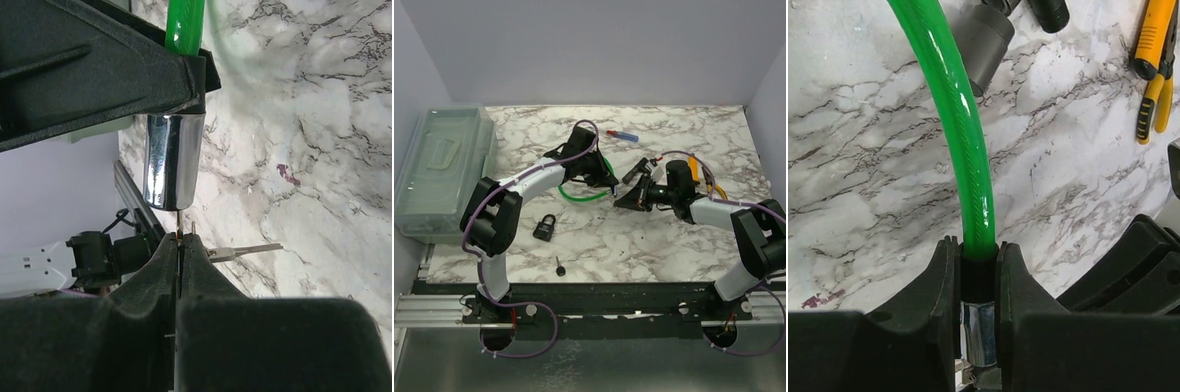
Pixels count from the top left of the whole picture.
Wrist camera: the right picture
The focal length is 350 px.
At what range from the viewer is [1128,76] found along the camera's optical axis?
0.357 m

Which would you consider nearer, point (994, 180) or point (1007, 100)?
point (1007, 100)

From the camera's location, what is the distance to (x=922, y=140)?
221 millimetres

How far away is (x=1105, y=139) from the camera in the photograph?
37.8cm

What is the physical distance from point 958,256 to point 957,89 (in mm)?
56

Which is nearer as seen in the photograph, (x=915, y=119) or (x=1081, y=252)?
(x=915, y=119)

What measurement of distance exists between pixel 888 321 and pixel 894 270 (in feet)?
0.614

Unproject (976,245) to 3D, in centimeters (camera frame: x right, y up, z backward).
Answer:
(-0.3, -1.8, -12.7)

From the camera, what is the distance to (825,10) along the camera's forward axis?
0.522 ft

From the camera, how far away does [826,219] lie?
199 mm

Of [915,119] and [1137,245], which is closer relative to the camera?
[1137,245]

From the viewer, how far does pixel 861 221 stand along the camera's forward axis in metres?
0.215

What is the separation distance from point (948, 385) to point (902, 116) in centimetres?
15.8

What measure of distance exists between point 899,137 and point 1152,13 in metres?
0.267

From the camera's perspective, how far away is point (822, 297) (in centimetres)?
21.7

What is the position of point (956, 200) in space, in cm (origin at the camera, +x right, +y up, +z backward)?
(-2.0, -0.3, -26.2)

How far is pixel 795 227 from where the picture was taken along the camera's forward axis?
18.9 cm
